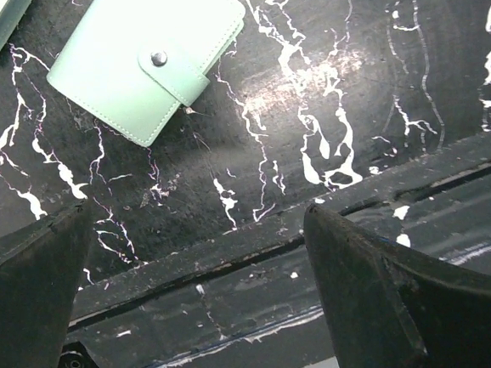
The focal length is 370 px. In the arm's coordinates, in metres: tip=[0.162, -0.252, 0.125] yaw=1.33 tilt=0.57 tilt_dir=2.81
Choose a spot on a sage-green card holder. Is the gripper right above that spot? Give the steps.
Sage-green card holder: at (162, 21)
Where the gripper would land: (189, 144)
Error right in the image: about -0.015 m
Error up in the image: about 0.079 m
Image right, in the arm's axes = (cos(yaw), sin(yaw)) = (cos(1.33), sin(1.33)) = (0.238, 0.971)
Image up, in the arm's axes = (-sin(yaw), cos(yaw)) = (-0.971, 0.238)
Move = error right * image right + error up * image up = -0.015 * (0.238, 0.971) + 0.079 * (-0.971, 0.238) = (-0.080, 0.004) m
Goal = tip + move = (0.162, -0.252) + (-0.080, 0.004) = (0.082, -0.248) m
Distance to move = sqrt((-0.080)^2 + 0.004^2) = 0.080 m
Lined up (within 0.02 m)? 0.080 >= 0.02, so no
